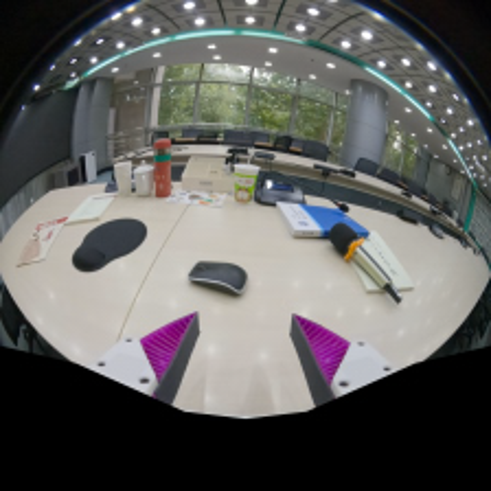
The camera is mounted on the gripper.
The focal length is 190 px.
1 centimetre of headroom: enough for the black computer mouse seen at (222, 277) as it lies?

no

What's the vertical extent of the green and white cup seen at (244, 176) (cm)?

13.2 centimetres

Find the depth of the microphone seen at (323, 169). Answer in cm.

168.2 centimetres

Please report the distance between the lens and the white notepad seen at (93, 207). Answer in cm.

55.1 centimetres

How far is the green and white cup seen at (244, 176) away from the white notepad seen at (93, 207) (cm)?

59.4 centimetres

